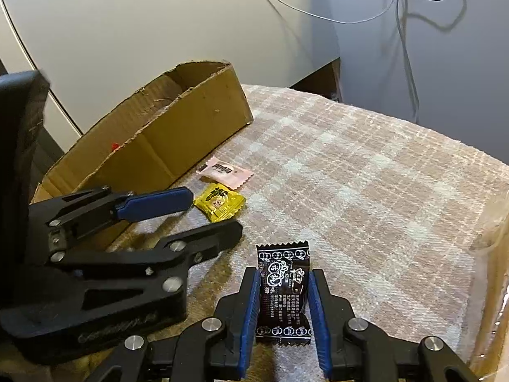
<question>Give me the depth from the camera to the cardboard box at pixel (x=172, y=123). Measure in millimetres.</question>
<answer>184 mm</answer>
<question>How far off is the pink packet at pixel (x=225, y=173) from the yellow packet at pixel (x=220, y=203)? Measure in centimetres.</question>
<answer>3.2 cm</answer>
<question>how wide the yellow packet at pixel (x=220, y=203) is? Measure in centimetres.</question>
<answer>2.5 cm</answer>
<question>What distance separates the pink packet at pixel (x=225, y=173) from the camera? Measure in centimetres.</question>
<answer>19.5 cm</answer>
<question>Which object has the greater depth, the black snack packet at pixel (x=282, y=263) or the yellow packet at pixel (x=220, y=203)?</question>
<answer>the yellow packet</answer>
